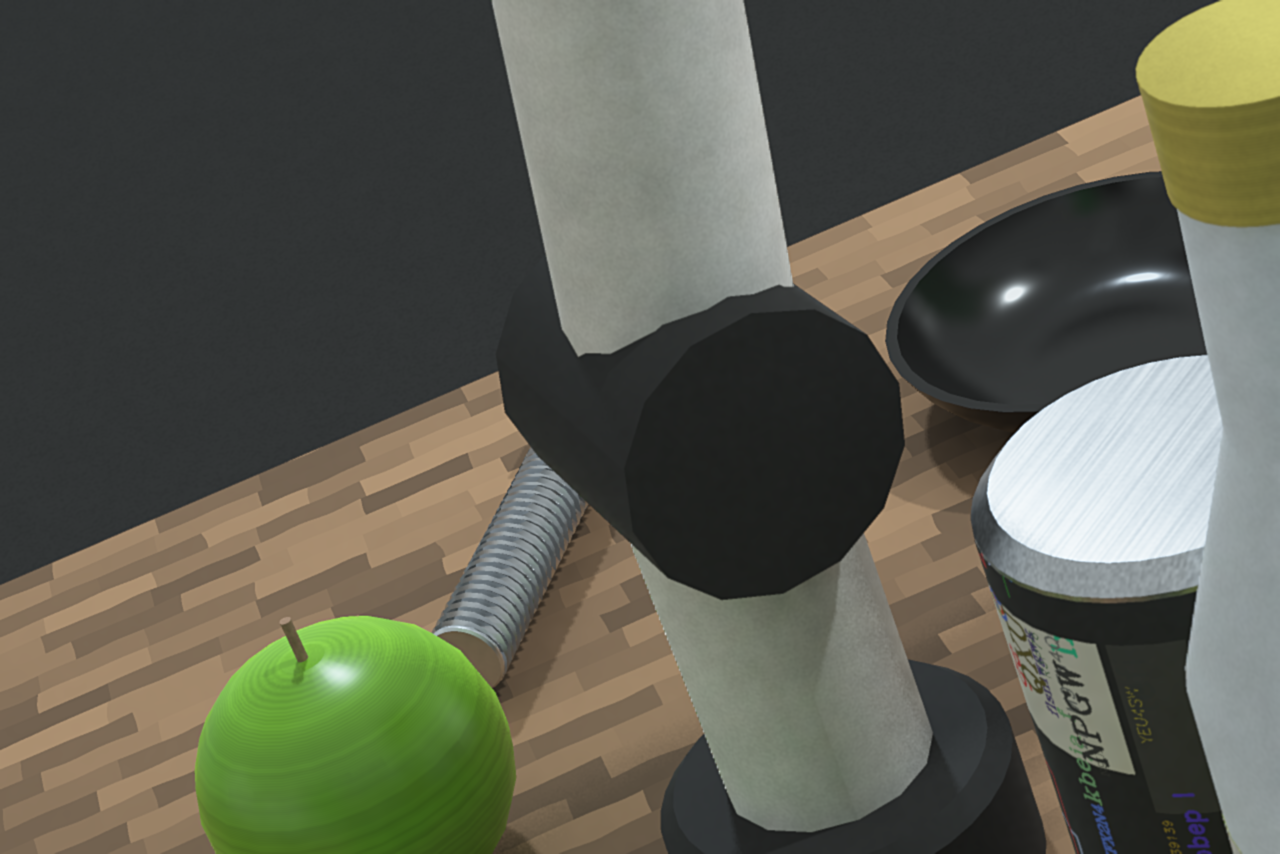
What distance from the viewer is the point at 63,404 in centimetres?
264.2

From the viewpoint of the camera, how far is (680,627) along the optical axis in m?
0.592

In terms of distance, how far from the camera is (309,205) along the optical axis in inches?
111.07

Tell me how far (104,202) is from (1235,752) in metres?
2.628

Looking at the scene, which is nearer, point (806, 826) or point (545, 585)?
point (806, 826)

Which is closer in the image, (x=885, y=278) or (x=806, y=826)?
(x=806, y=826)

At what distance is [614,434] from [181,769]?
25.0 cm

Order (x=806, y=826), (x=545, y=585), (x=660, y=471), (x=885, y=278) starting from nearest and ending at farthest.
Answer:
(x=660, y=471)
(x=806, y=826)
(x=545, y=585)
(x=885, y=278)

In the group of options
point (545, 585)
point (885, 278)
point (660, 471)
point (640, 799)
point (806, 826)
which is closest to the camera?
point (660, 471)

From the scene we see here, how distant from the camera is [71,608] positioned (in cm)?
84.6

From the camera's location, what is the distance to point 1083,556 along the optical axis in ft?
1.649

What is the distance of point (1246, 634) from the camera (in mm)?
418

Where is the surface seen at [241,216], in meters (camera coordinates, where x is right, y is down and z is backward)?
(-0.358, -0.189, -2.848)

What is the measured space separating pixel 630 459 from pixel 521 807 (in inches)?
7.08

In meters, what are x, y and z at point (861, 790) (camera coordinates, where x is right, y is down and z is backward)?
(0.042, 0.069, -0.605)

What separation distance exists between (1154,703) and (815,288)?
36.7 centimetres

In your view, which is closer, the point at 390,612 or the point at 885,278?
the point at 390,612

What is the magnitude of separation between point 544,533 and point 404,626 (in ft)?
0.295

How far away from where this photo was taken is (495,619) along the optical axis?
2.410ft

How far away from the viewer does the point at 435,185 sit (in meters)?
2.772

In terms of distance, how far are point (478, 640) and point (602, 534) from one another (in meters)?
0.072

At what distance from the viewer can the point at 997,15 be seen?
8.851 feet

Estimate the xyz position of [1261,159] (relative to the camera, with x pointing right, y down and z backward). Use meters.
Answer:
(0.075, -0.032, -0.381)
